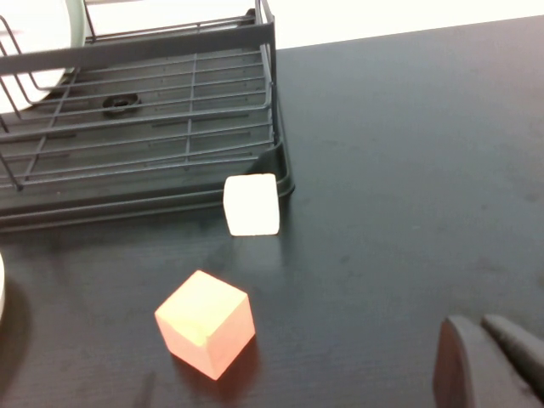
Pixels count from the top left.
> the depth at the spot at (124, 274)? No need to be exact. Write numbers in words.
Thirty-five centimetres.
> camera to the spot at (444, 98) distance pls
No need to be exact. Write numbers in words.
Forty-nine centimetres.
> In this picture, how far from the camera is the spot at (170, 333)? No need to be exact. Write numbers in words.
Twenty-eight centimetres.
> What's the depth of the spot at (51, 215) in this frame? No need to be exact. Write numbers in words.
Thirty-nine centimetres.
> How far from the camera would you say the spot at (326, 311) is? No need to be exact. Write numbers in words.
Thirty-one centimetres.
> How far does the camera sit from the spot at (177, 210)? No need to be exact. Write numbers in words.
Forty centimetres.
